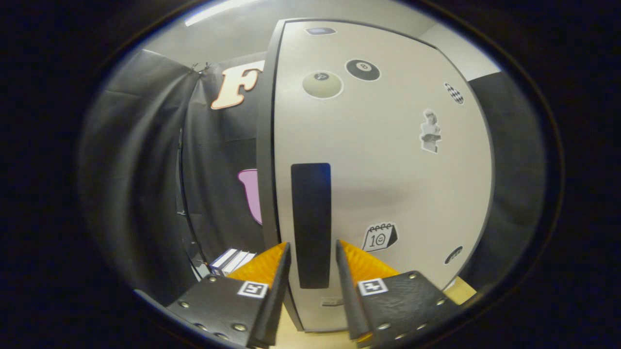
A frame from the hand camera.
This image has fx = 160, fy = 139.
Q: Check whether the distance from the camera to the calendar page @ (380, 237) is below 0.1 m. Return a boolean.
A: false
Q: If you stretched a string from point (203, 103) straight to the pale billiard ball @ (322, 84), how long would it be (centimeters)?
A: 79.8 cm
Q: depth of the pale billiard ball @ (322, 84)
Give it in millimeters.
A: 139 mm
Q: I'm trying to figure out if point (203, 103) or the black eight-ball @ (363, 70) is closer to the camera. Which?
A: the black eight-ball @ (363, 70)
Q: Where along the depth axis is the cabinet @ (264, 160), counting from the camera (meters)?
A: 0.149 m
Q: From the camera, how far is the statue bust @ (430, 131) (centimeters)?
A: 14.4 cm
